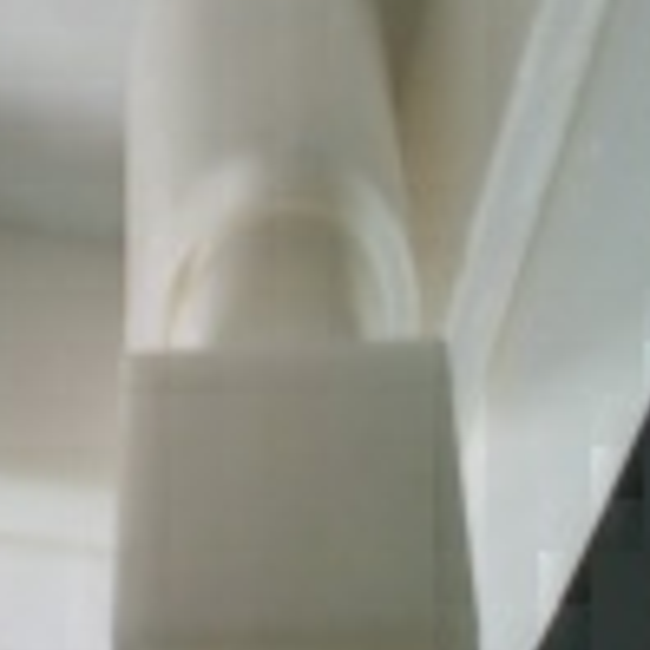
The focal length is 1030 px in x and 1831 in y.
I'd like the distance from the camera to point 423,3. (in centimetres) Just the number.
12.9

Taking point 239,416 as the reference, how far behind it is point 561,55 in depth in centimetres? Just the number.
2.0

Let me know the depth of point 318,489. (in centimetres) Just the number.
8.1

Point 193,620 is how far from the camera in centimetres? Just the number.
7.8

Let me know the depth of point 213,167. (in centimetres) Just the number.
10.3

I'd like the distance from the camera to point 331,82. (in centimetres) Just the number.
11.2

